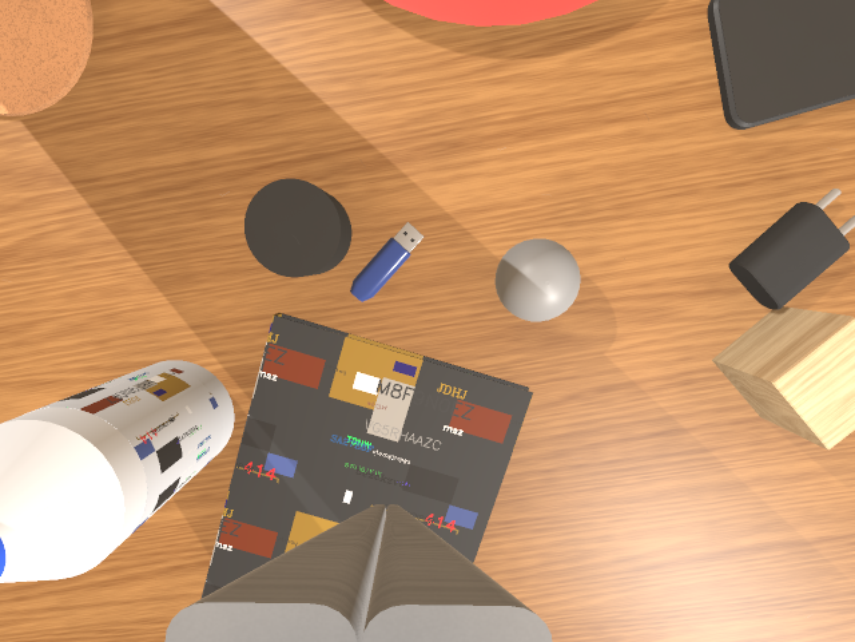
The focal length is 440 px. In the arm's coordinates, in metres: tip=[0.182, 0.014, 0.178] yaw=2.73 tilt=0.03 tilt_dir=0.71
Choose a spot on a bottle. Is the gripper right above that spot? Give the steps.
Bottle: at (103, 466)
Spot straight below the gripper: (408, 393)
Offset right in the picture ≈ -0.110 m
Offset up in the picture ≈ -0.002 m
Picture right, in the arm's axes = (cos(yaw), sin(yaw)) = (cos(2.73), sin(2.73)) = (-0.916, 0.400)
Picture up, in the arm's axes = (-sin(yaw), cos(yaw)) = (-0.400, -0.916)
Move = offset right × picture right + offset up × picture up = -0.110 × (-0.916, 0.400) + (-0.002) × (-0.400, -0.916) = (0.102, -0.042) m
Goal = tip + move = (0.182, 0.014) + (0.102, -0.042) = (0.284, -0.028) m
Length of the move = √(0.102² + (-0.042)²) = 0.110 m
Lined up (within 0.02 m)? 0.110 ≥ 0.02, so no
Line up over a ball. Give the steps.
Ball: at (537, 280)
Spot straight below the gripper: (408, 393)
Offset right in the picture ≈ 0.062 m
Offset up in the picture ≈ 0.066 m
Picture right, in the arm's axes = (cos(yaw), sin(yaw)) = (cos(2.73), sin(2.73)) = (-0.916, 0.400)
Picture up, in the arm's axes = (-sin(yaw), cos(yaw)) = (-0.400, -0.916)
Move = offset right × picture right + offset up × picture up = 0.062 × (-0.916, 0.400) + 0.066 × (-0.400, -0.916) = (-0.083, -0.036) m
Goal = tip + move = (0.182, 0.014) + (-0.083, -0.036) = (0.099, -0.022) m
Length of the move = √((-0.083)² + (-0.036)²) = 0.090 m
Lined up before moving (within 0.02 m)? 0.090 ≥ 0.02, so no
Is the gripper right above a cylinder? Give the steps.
Cylinder: at (297, 229)
Spot straight below the gripper: (408, 393)
Offset right in the picture ≈ -0.054 m
Offset up in the picture ≈ 0.089 m
Picture right, in the arm's axes = (cos(yaw), sin(yaw)) = (cos(2.73), sin(2.73)) = (-0.916, 0.400)
Picture up, in the arm's axes = (-sin(yaw), cos(yaw)) = (-0.400, -0.916)
Move = offset right × picture right + offset up × picture up = -0.054 × (-0.916, 0.400) + 0.089 × (-0.400, -0.916) = (0.014, -0.103) m
Goal = tip + move = (0.182, 0.014) + (0.014, -0.103) = (0.196, -0.089) m
Length of the move = √(0.014² + (-0.103)²) = 0.104 m
Lined up (within 0.02 m)? 0.104 ≥ 0.02, so no
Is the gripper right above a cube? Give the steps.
Cube: at (798, 372)
Spot straight below the gripper: (408, 393)
Offset right in the picture ≈ 0.187 m
Offset up in the picture ≈ 0.025 m
Picture right, in the arm's axes = (cos(yaw), sin(yaw)) = (cos(2.73), sin(2.73)) = (-0.916, 0.400)
Picture up, in the arm's axes = (-sin(yaw), cos(yaw)) = (-0.400, -0.916)
Move = offset right × picture right + offset up × picture up = 0.187 × (-0.916, 0.400) + 0.025 × (-0.400, -0.916) = (-0.181, 0.052) m
Goal = tip + move = (0.182, 0.014) + (-0.181, 0.052) = (0.001, 0.066) m
Length of the move = √((-0.181)² + 0.052²) = 0.188 m
Lined up (within 0.02 m)? 0.188 ≥ 0.02, so no
